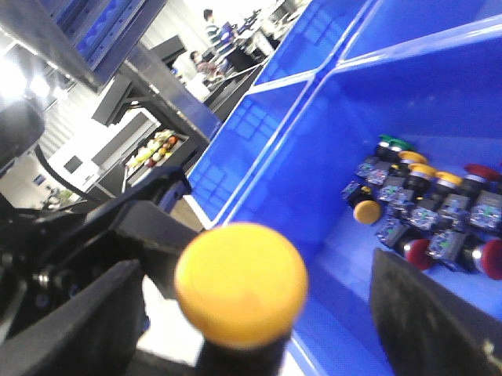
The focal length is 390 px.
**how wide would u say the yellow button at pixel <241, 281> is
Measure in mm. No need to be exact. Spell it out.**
thirty-five millimetres

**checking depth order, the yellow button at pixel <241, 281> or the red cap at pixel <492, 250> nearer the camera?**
the yellow button

